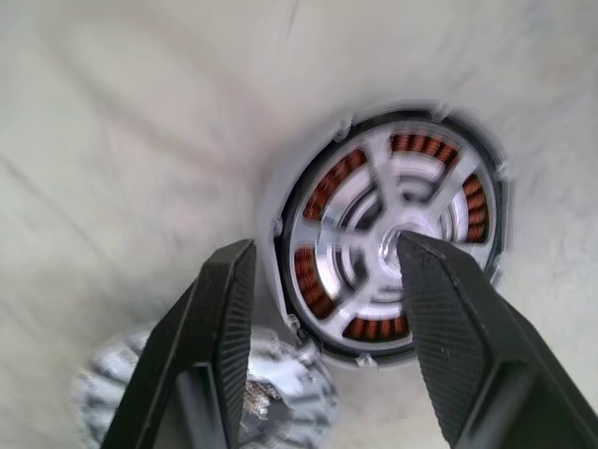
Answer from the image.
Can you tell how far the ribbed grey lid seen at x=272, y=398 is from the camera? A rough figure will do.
14 centimetres
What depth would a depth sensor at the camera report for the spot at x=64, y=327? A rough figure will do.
13 centimetres
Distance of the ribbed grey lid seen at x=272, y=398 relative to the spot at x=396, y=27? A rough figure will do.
15 centimetres
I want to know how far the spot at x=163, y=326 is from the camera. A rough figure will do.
7 centimetres
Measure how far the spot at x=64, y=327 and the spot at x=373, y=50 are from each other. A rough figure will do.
15 centimetres
